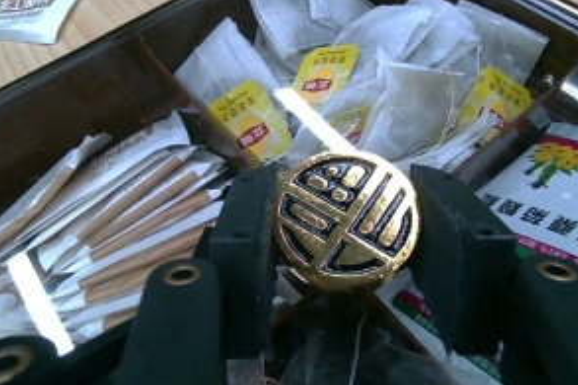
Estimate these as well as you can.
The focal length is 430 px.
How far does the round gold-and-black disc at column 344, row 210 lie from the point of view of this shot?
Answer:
Around 0.083 metres
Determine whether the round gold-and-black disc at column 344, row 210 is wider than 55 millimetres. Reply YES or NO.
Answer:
NO
